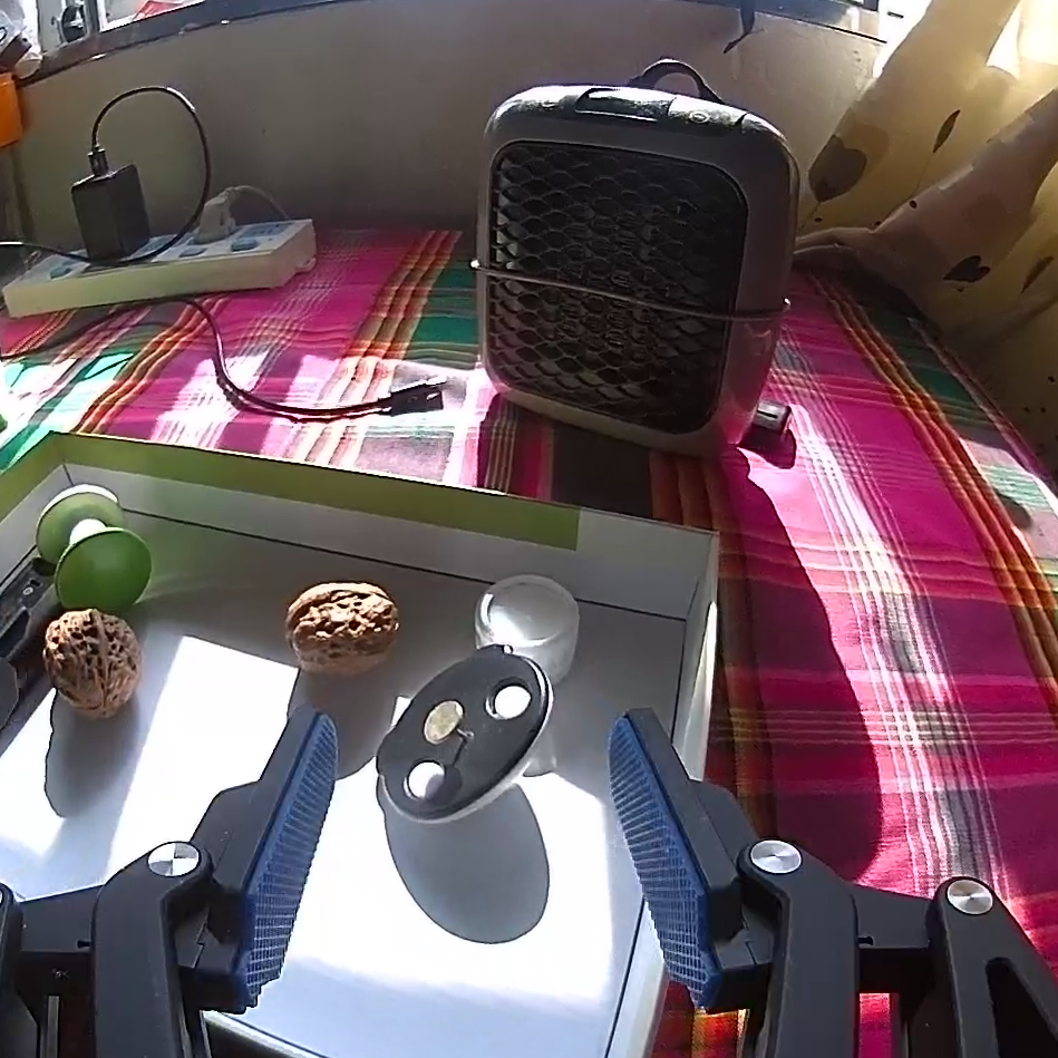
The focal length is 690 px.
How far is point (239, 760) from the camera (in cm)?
16.7
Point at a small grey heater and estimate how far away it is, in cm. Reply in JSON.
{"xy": [636, 214], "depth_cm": 20.0}
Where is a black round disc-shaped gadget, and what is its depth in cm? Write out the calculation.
Pixel: (468, 733)
Edges: (406, 816), (524, 657)
Span in pixels = √((524 - 406)² + (816 - 657)²) = 198 px
Actual span ≈ 4.6 cm
Depth = focal length · actual span / span in pixels = 690 · 4.6 / 198 = 16.0 cm
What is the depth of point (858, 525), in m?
0.228
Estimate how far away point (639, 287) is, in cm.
21.4
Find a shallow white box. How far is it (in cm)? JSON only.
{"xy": [474, 969], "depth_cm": 12.8}
